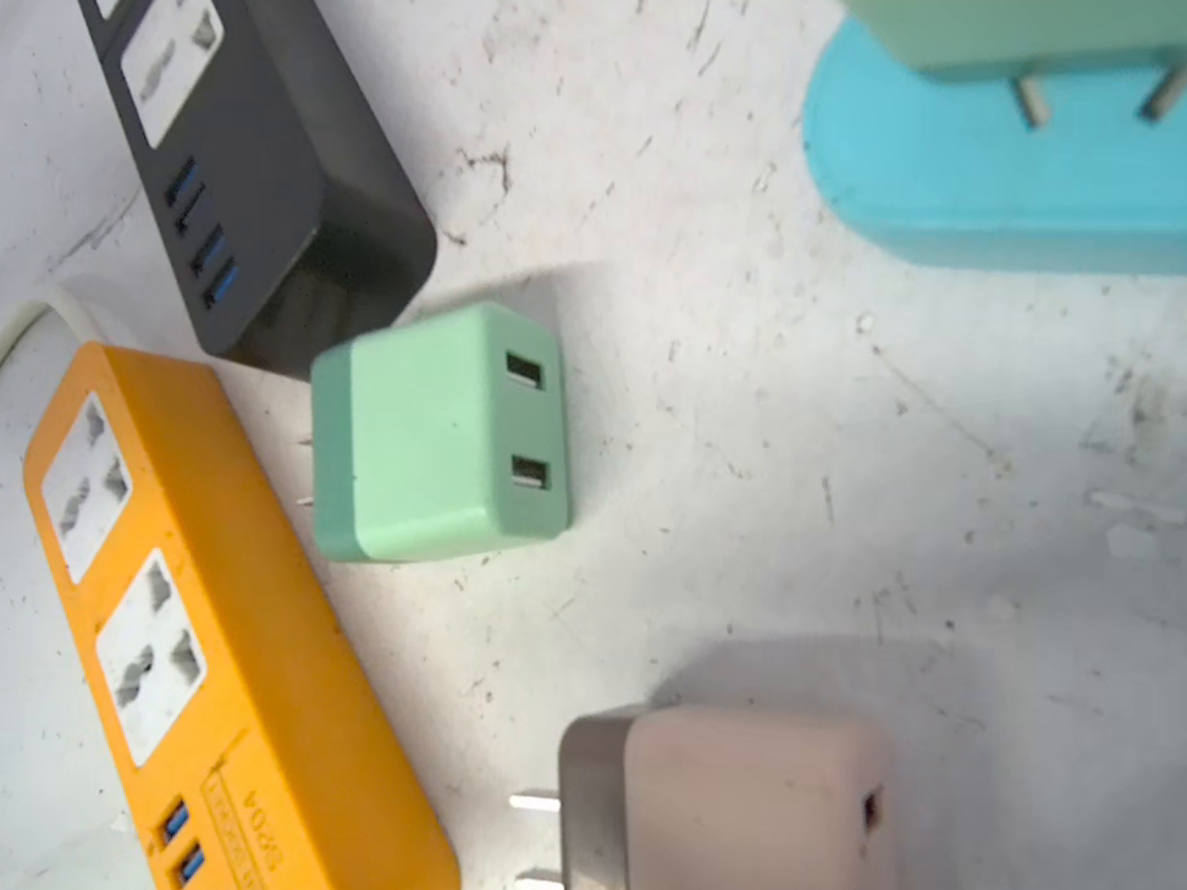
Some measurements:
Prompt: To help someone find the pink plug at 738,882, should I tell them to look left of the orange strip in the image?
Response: no

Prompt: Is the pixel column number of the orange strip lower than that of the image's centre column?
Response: yes

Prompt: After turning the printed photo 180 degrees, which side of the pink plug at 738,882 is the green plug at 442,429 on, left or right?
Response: right

